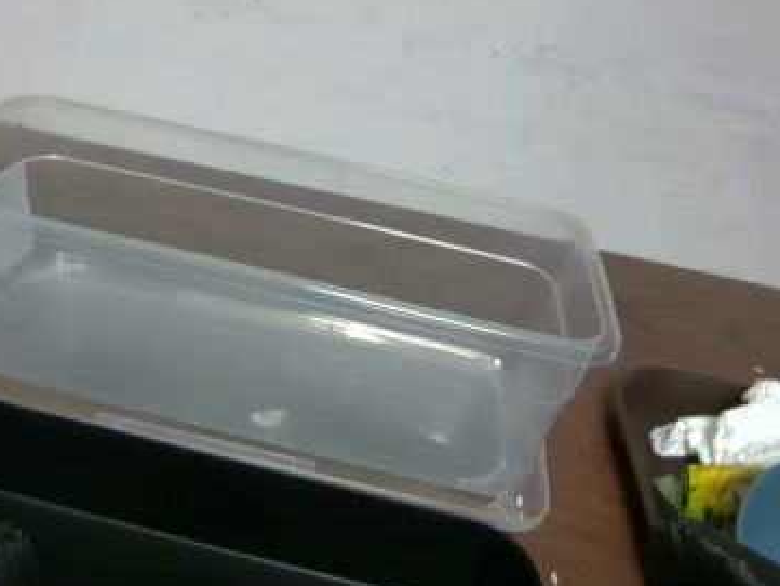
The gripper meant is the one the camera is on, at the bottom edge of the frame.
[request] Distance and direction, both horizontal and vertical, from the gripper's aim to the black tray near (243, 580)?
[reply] 3.7 cm to the left, 14.5 cm down
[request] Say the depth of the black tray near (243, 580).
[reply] 27.7 cm
